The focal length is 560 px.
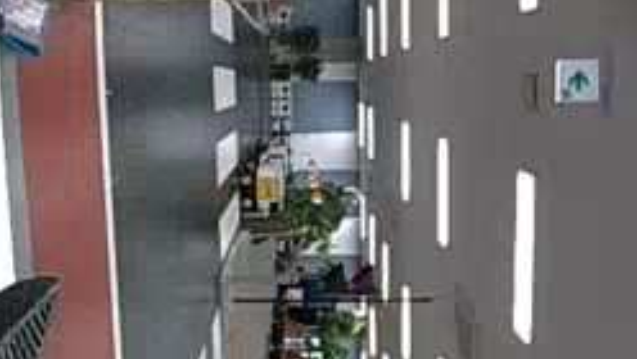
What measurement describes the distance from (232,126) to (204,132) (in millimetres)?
2030

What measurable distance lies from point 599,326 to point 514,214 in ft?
4.294

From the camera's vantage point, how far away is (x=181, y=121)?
4.888 m

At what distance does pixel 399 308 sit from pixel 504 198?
18.043 ft

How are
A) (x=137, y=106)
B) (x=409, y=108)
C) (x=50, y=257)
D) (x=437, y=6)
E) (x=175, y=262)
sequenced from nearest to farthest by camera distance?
(x=50, y=257)
(x=137, y=106)
(x=175, y=262)
(x=437, y=6)
(x=409, y=108)

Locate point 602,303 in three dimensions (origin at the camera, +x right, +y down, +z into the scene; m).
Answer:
(1.560, 0.681, 3.234)

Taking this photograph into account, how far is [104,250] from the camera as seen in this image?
10.010 ft

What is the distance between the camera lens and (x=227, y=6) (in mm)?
7741

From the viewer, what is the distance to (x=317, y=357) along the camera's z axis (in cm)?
1306.2

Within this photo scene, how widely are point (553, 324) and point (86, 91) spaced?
3.284 m

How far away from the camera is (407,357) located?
9.034 metres

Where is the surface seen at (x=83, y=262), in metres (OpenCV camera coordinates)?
(-1.283, 0.454, 2.988)

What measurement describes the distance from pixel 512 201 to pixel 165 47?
9.911ft

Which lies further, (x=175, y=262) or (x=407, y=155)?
(x=407, y=155)

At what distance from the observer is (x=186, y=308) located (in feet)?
16.193

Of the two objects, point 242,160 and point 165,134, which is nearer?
point 165,134

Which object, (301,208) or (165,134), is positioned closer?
(165,134)

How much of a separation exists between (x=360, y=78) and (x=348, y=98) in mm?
548

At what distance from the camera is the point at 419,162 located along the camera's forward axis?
7824 mm

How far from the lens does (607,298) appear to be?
10.397ft

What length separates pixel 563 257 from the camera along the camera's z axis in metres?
3.671

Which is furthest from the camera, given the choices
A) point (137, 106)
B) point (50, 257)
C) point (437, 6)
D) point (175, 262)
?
point (437, 6)

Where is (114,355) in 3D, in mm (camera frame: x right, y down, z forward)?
(-1152, 987, 3129)
